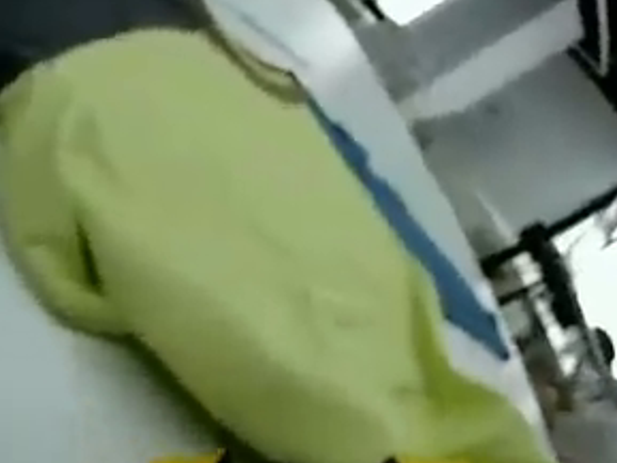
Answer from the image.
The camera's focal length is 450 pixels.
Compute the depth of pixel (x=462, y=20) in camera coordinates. 389.9 centimetres
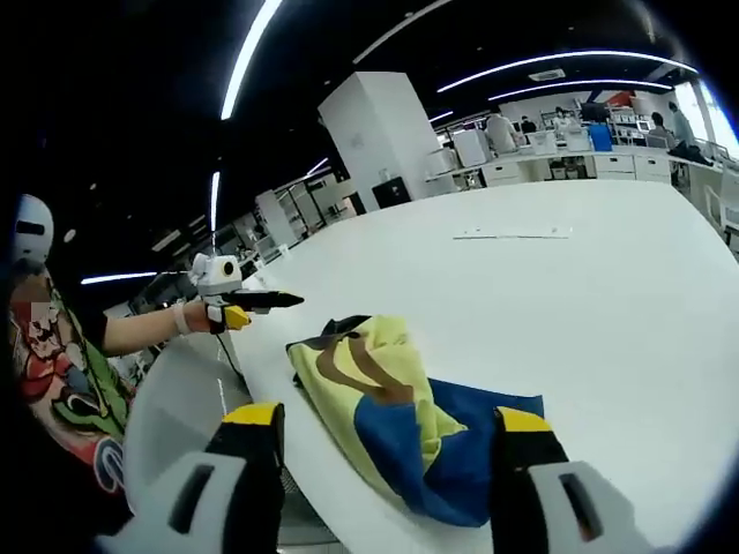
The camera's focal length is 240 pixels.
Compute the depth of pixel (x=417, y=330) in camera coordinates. 33.9 centimetres
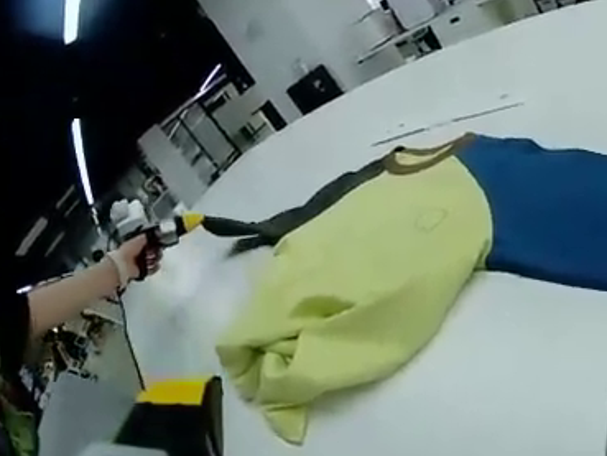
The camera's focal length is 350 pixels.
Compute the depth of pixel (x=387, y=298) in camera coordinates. 24.3 centimetres
